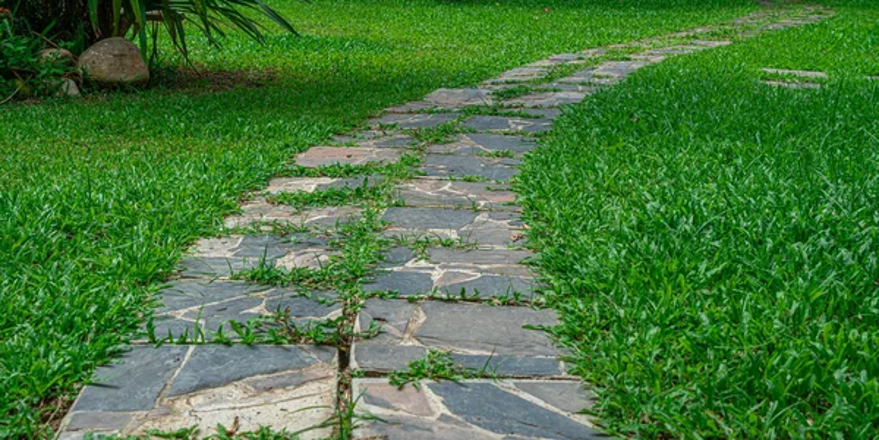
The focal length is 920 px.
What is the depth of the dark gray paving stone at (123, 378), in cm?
238.9
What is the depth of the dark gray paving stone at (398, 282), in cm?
312.1
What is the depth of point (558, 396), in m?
2.35
